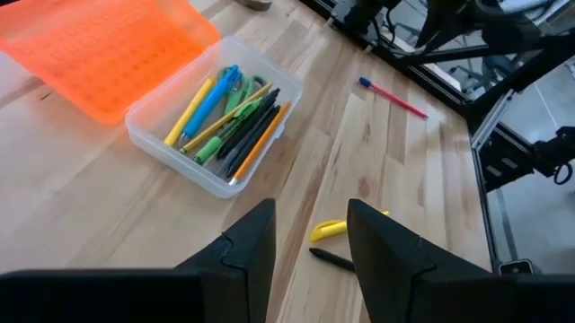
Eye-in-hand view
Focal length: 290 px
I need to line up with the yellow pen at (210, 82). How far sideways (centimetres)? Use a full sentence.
Lining my fingers up with the yellow pen at (210, 82) takes a sideways move of 11.3 cm to the left.

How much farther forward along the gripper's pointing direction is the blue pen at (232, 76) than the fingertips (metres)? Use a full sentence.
In the gripper's forward direction, the gap from the tips to the blue pen at (232, 76) measures 0.302 m.

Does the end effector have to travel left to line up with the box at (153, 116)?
yes

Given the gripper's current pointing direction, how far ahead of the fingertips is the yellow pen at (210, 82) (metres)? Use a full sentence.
The remaining forward travel before the fingers are even with the yellow pen at (210, 82) is 0.293 m.

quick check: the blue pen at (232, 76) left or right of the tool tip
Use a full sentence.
From the hand's current position, the blue pen at (232, 76) is to the left.

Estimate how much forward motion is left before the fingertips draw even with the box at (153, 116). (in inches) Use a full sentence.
The fingertips would come level with the box at (153, 116) after a forward move of 8.5 in.

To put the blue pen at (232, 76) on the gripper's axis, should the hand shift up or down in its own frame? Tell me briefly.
It's up.

